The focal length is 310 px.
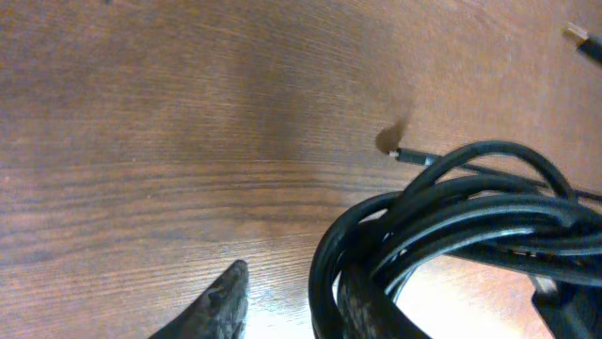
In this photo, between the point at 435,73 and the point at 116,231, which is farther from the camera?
the point at 435,73

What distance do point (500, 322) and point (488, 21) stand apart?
0.348 meters

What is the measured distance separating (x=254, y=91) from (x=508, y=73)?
0.901 feet

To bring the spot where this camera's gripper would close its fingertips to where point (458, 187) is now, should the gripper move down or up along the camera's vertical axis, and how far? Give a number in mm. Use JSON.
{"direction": "up", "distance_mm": 28}

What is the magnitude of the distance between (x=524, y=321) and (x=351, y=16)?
469 mm

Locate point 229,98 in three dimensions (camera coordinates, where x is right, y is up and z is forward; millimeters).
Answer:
(-37, 37, 157)

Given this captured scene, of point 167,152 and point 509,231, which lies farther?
point 167,152

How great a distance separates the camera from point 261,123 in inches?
6.63

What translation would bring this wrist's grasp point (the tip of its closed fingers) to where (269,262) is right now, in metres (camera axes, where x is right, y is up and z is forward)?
(-0.018, -0.022, 0.088)

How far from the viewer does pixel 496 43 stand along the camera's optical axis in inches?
11.12

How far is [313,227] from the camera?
7.79 inches

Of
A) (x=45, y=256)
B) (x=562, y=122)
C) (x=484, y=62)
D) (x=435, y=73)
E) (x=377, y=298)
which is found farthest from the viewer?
(x=562, y=122)

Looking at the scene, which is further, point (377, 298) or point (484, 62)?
point (484, 62)

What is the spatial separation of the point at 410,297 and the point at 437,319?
0.197 ft

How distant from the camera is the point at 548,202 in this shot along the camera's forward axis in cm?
8.9

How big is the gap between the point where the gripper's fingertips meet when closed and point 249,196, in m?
0.083

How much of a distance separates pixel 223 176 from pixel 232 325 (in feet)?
0.324

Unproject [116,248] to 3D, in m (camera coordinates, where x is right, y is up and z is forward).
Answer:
(-0.085, -0.036, 0.139)

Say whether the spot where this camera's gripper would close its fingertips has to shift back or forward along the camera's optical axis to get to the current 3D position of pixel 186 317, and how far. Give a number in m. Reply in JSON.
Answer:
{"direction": "back", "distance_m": 0.034}

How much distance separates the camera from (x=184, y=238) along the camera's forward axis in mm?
155

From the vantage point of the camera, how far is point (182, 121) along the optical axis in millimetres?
146

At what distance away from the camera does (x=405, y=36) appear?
0.717ft

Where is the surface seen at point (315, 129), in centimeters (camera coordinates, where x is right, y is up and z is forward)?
(0.9, 2.5, 18.8)

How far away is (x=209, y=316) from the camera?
0.201 feet

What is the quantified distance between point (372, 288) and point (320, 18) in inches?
6.21

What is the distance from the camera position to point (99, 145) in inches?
5.11

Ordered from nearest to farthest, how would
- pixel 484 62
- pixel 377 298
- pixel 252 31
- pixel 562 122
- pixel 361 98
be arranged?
pixel 377 298, pixel 252 31, pixel 361 98, pixel 484 62, pixel 562 122
